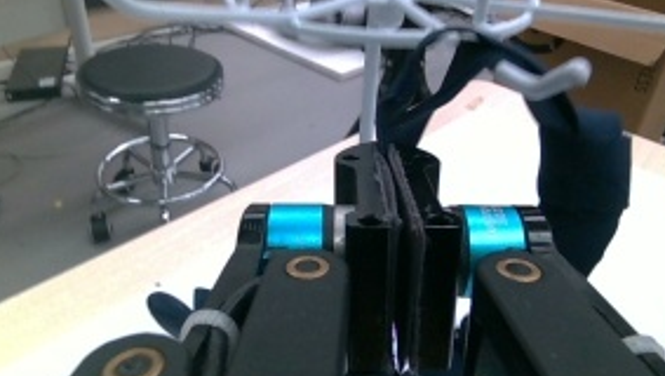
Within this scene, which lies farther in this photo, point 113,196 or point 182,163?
point 182,163

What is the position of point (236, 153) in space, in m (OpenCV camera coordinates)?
(-0.318, -0.114, 1.684)

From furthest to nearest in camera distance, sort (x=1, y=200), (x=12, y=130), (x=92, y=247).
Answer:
(x=12, y=130) → (x=1, y=200) → (x=92, y=247)

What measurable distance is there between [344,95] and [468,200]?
172.0 centimetres

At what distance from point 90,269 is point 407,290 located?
33.3 centimetres

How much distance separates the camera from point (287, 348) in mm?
57

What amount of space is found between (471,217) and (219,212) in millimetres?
354

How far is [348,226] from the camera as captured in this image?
0.081 metres

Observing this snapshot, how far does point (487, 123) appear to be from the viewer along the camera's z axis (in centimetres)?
53.7

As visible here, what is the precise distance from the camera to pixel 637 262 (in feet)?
1.216

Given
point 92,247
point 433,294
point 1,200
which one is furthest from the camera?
point 1,200

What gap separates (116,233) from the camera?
1.312 metres

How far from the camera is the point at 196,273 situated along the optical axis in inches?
14.03

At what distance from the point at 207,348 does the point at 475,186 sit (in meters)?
0.399

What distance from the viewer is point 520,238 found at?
0.083 meters

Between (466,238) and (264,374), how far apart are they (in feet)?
0.143

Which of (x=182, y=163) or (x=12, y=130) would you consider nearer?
(x=182, y=163)

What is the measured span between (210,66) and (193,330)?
117.0 centimetres

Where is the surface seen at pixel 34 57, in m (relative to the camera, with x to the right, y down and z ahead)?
(-1.226, -0.536, 2.063)

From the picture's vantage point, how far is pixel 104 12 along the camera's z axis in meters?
2.339

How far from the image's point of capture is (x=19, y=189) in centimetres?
145.7

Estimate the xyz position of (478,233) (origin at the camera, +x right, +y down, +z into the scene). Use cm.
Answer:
(2.4, 0.7, 8.4)

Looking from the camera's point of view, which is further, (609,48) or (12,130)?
(12,130)
